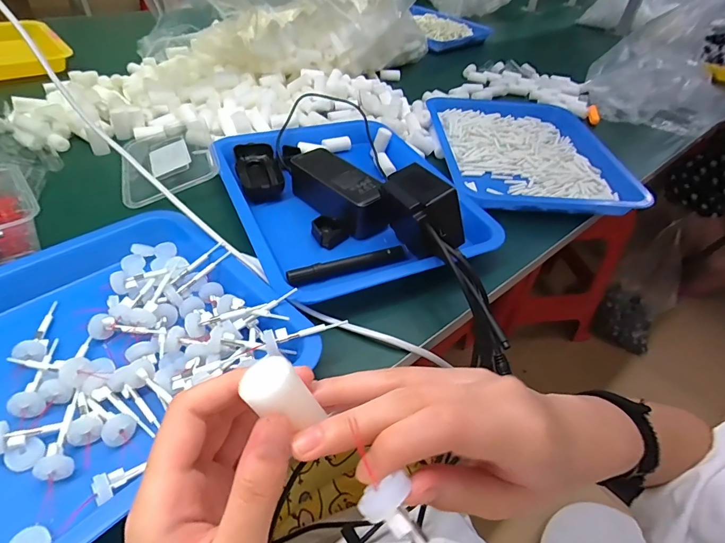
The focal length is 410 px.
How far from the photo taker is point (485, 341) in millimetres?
345

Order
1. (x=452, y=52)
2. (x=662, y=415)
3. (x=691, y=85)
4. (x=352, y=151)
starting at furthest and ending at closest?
1. (x=452, y=52)
2. (x=691, y=85)
3. (x=352, y=151)
4. (x=662, y=415)

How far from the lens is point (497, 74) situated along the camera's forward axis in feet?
2.99

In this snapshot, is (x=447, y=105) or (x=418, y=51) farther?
(x=418, y=51)

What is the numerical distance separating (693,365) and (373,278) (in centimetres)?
156.0

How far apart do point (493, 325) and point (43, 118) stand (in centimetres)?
66.9

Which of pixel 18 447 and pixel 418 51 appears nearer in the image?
pixel 18 447

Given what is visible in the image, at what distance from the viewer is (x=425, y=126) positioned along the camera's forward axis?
0.66 m

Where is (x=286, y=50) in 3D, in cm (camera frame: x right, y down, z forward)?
(-13.0, -38.1, 71.5)

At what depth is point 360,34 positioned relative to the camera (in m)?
0.74

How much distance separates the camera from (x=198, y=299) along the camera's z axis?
0.37m

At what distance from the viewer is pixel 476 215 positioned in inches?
18.90

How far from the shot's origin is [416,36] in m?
0.90

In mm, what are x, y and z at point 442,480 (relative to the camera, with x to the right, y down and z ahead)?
(31, 80, 159)

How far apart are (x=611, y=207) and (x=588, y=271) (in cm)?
103.2

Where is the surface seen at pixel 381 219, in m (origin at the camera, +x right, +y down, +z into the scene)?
(0.021, -0.058, 0.462)

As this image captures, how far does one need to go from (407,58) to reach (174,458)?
3.104ft

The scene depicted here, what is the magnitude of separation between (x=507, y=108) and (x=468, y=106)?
2.98 inches

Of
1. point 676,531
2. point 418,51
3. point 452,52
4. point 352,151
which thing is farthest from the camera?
point 452,52

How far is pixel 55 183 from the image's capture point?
51.1cm

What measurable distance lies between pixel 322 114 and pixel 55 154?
0.39 m

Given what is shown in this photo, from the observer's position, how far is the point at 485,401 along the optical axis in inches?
6.60

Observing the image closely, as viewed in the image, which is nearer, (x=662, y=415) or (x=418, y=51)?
(x=662, y=415)
